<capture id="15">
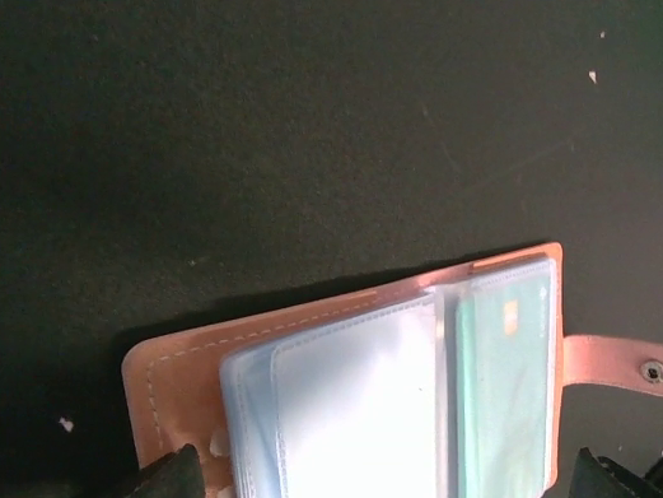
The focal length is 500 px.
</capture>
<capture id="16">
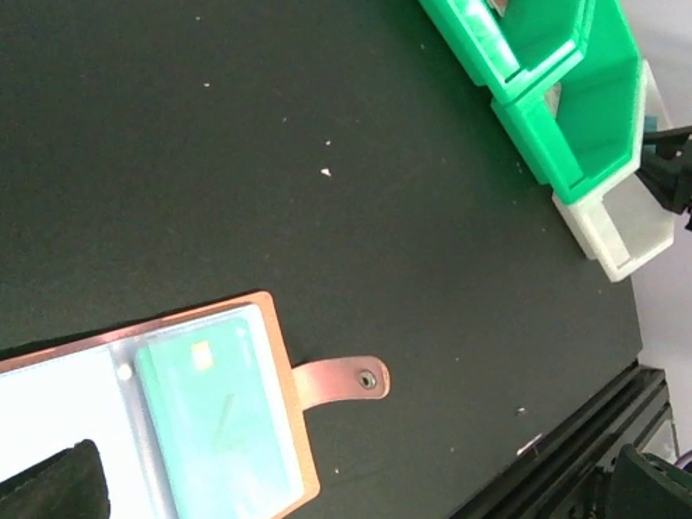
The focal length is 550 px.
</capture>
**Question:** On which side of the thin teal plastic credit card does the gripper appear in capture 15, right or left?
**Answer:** Left

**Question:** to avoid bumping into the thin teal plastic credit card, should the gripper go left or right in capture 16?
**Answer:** Right

